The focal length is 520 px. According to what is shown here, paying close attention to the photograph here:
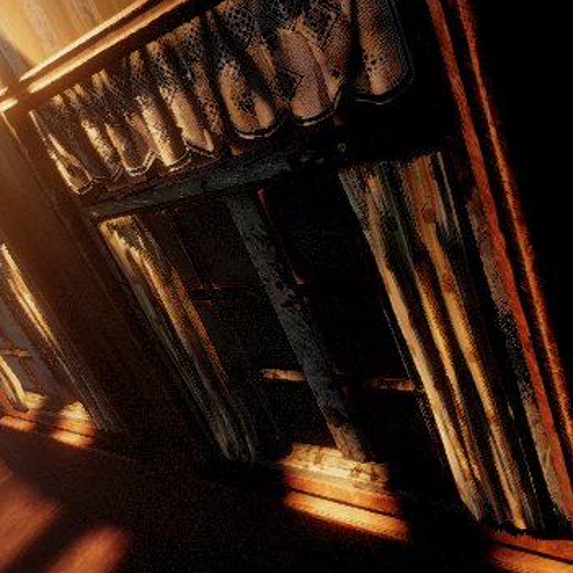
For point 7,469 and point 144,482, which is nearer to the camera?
point 144,482

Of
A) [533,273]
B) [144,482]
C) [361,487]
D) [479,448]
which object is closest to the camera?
[533,273]

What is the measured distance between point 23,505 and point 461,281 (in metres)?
4.27

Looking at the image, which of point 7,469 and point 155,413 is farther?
point 7,469

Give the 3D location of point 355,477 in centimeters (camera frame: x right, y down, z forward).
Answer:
(23, 63, 177)

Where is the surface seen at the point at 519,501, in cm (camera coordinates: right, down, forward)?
(61, 55, 135)

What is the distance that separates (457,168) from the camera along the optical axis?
3.18 feet

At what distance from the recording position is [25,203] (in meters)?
2.13

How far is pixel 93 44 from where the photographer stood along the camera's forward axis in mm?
1299

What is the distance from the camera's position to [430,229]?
1075mm

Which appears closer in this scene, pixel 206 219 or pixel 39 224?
pixel 39 224

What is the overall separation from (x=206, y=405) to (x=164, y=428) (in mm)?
581

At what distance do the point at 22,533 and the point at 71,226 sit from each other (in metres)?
3.06

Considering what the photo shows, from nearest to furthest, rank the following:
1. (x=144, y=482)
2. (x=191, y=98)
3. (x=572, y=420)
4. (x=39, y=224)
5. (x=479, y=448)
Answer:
(x=572, y=420) < (x=191, y=98) < (x=479, y=448) < (x=39, y=224) < (x=144, y=482)

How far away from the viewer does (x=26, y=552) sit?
374 centimetres

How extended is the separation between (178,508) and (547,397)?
7.58 ft

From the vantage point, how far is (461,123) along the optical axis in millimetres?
902

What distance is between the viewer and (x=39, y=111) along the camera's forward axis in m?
1.63

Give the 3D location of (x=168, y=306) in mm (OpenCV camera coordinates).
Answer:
(-398, 61, 1843)

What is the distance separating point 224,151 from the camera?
126 cm

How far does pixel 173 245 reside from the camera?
46.8ft

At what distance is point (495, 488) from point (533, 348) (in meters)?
0.53

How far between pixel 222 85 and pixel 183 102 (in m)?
0.15
